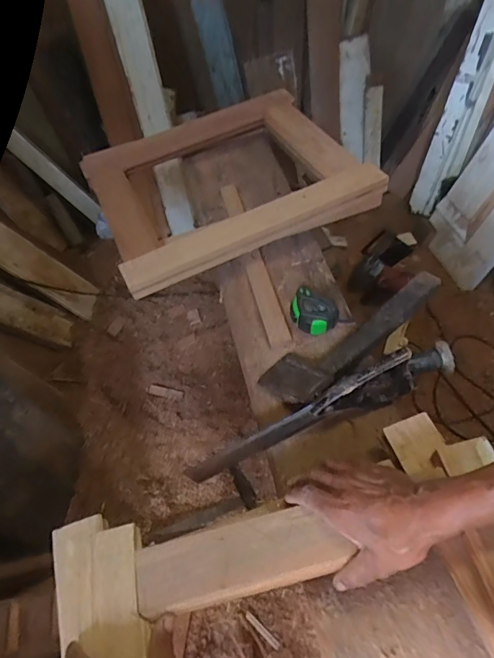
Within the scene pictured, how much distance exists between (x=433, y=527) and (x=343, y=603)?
19.1 centimetres

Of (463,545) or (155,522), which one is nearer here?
(463,545)

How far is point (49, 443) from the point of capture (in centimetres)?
107.2

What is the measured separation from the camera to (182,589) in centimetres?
46.6

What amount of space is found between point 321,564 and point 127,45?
4.153 feet

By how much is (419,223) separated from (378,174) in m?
1.121

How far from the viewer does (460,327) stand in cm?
159.1

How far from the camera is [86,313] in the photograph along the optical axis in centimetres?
141.6

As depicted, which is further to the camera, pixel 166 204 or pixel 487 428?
pixel 166 204

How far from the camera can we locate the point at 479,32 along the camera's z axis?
139.7 cm

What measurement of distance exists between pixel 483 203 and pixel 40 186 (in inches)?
65.83

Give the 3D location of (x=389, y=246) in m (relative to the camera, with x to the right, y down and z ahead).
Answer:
(0.499, -0.288, 1.560)

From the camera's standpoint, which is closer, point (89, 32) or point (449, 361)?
point (449, 361)

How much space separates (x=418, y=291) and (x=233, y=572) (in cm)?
49.9

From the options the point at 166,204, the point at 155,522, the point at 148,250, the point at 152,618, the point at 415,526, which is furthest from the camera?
the point at 166,204

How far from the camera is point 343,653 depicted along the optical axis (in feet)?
1.648

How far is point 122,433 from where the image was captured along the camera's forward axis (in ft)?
3.950

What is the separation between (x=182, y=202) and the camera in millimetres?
1520

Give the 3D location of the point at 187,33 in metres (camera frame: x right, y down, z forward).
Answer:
(-0.188, -0.934, 1.413)

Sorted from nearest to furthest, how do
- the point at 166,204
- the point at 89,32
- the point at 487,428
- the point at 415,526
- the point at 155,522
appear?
the point at 415,526 < the point at 155,522 < the point at 89,32 < the point at 487,428 < the point at 166,204

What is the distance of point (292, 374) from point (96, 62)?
110.0 cm

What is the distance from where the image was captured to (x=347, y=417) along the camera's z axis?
2.123ft

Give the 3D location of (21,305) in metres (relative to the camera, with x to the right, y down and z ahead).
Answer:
(-0.646, -0.067, 1.283)
